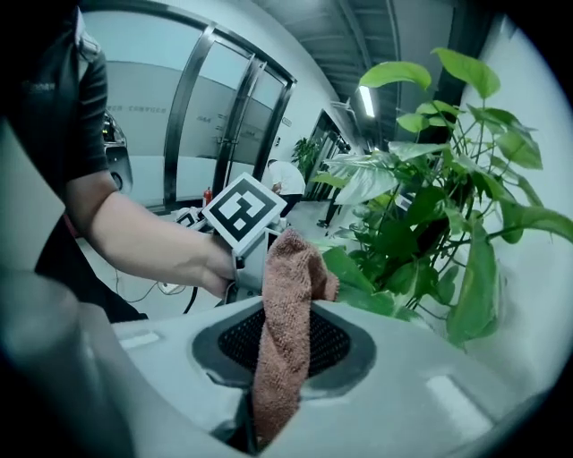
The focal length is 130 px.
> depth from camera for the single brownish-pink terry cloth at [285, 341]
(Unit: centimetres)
Maybe 7.3 cm.
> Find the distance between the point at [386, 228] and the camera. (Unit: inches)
The camera is 11.8 in from the point at [386, 228].
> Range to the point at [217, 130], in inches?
The camera is 58.5 in from the point at [217, 130].
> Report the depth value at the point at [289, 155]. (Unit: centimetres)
Close to 264.5 cm.
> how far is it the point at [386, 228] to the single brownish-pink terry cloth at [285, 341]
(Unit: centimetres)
34.6 cm
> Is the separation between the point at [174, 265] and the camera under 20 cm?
Yes.
